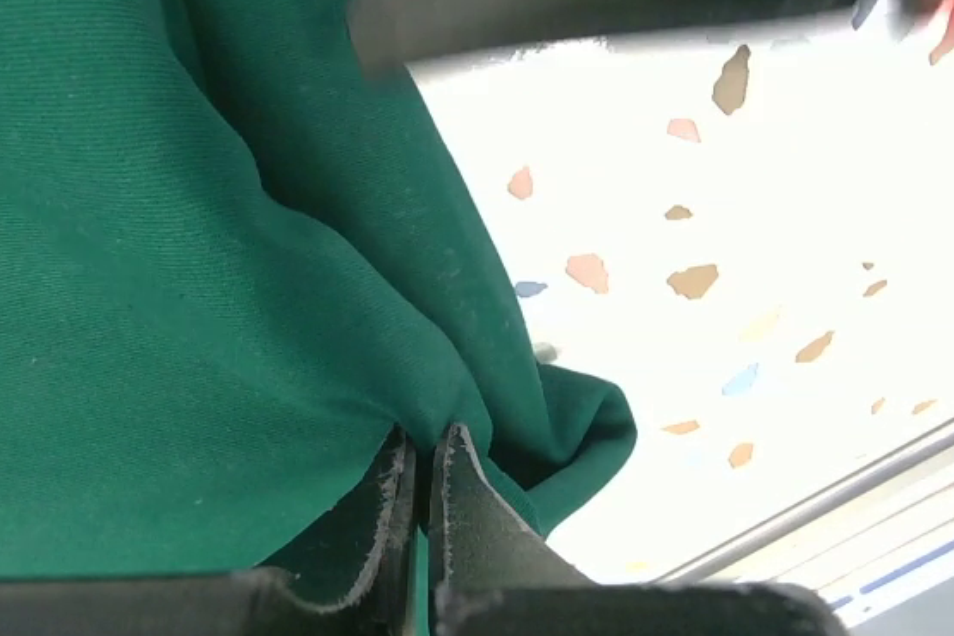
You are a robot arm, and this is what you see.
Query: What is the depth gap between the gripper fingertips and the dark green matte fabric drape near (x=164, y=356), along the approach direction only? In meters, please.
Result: Roughly 0.009 m ahead of the tips.
